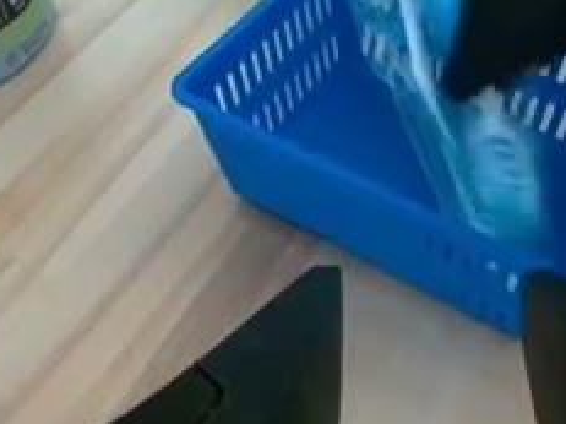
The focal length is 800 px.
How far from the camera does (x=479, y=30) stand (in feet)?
0.80

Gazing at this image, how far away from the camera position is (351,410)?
0.25 metres

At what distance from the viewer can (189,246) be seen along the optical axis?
0.963 ft

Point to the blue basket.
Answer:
[407,177]

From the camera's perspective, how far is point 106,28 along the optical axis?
1.215 feet

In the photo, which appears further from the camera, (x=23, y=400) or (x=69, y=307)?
(x=69, y=307)

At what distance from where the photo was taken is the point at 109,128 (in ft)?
1.08

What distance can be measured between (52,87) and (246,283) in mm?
132

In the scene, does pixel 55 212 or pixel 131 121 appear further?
pixel 131 121

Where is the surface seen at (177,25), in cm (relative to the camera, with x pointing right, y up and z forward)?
(-4.8, 8.7, 37.1)

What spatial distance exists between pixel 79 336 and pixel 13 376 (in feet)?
0.07

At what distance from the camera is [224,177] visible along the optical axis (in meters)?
0.31

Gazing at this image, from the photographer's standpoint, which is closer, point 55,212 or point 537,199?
point 537,199

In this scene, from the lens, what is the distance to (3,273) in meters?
0.29

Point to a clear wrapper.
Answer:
(417,33)

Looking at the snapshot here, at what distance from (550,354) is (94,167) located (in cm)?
25.3

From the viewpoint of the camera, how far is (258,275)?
0.28 metres

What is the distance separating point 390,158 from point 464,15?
0.263 feet

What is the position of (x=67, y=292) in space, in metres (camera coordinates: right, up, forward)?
(-0.073, -0.027, 0.284)
